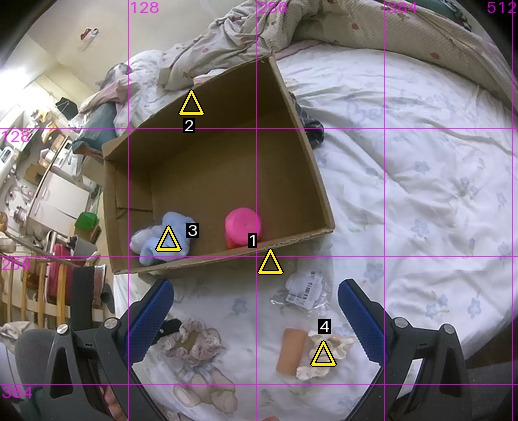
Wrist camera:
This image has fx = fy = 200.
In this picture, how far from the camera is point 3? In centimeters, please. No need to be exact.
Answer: Estimated at 26 cm.
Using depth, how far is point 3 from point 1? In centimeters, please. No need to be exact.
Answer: Roughly 14 cm.
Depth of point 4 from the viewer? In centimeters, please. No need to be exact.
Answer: Roughly 14 cm.
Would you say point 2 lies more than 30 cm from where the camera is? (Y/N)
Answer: N.
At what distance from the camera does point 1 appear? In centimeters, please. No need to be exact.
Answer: Roughly 24 cm.
